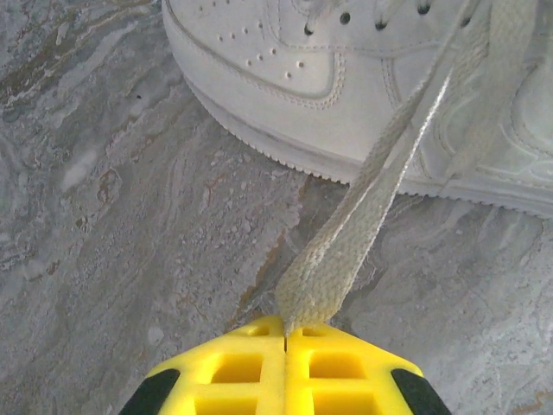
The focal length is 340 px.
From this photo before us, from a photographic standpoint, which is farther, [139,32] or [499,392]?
[139,32]

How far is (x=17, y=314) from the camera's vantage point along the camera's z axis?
0.708ft

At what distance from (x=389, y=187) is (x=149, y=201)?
0.522 feet

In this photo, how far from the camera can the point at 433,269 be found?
16.4 centimetres

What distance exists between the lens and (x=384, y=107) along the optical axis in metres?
0.121

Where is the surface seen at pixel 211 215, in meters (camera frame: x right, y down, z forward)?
(-0.039, 0.004, 0.192)

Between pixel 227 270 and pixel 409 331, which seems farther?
pixel 227 270

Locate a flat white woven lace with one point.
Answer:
(363, 225)

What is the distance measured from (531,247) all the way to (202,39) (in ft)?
0.576

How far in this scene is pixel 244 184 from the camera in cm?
18.9

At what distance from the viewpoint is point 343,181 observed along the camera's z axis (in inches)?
6.47

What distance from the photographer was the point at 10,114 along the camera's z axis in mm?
232

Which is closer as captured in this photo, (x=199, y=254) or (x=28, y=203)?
(x=199, y=254)

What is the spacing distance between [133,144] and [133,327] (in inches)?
4.30

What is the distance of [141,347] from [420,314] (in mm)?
155

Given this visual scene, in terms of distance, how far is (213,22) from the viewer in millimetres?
139

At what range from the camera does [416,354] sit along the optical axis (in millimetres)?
163

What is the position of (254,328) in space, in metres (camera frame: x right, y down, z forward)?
(-0.006, 0.029, 0.081)
